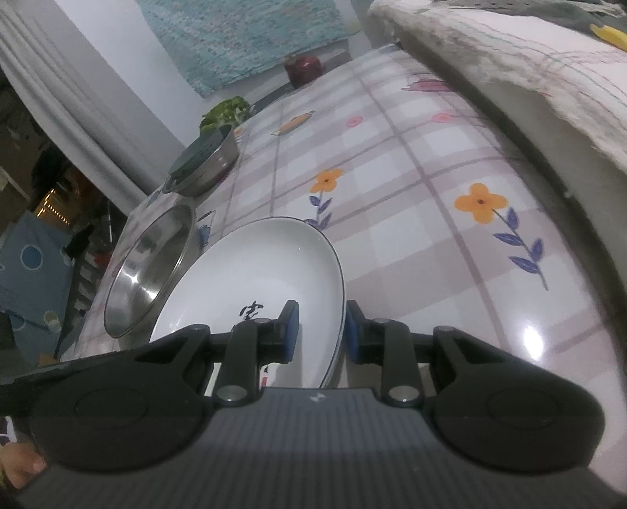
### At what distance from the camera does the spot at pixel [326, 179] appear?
10.9 inches

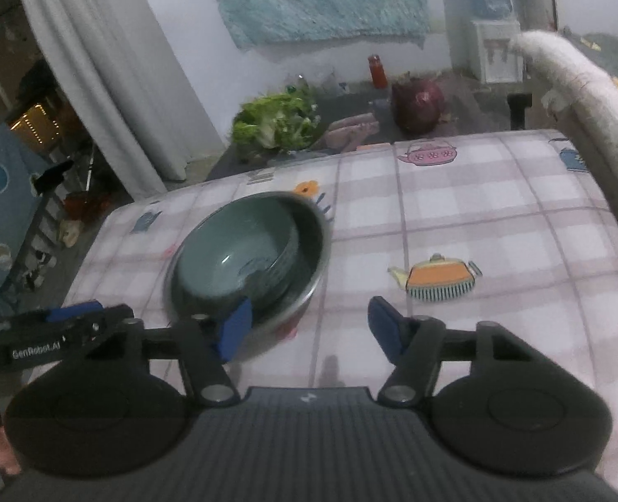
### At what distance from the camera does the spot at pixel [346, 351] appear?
9.1 inches

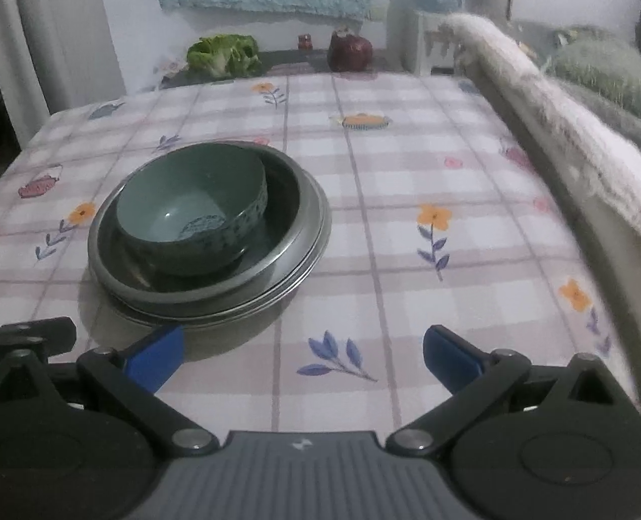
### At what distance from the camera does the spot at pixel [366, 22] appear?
71.7 inches

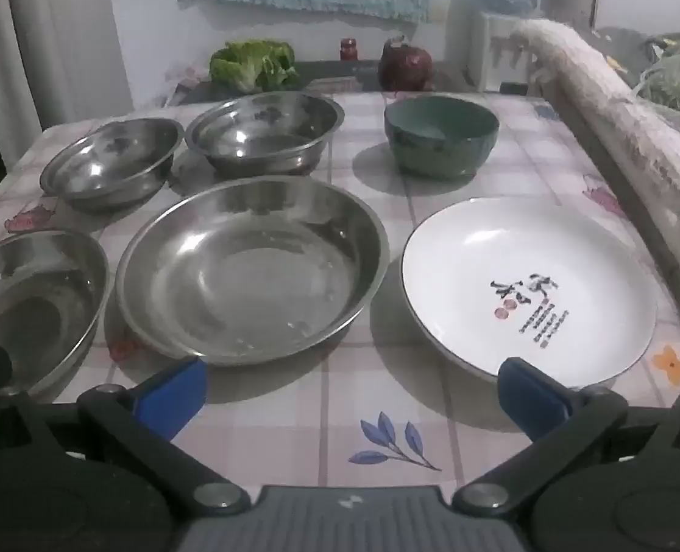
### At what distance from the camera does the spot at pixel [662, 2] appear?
59.9 inches

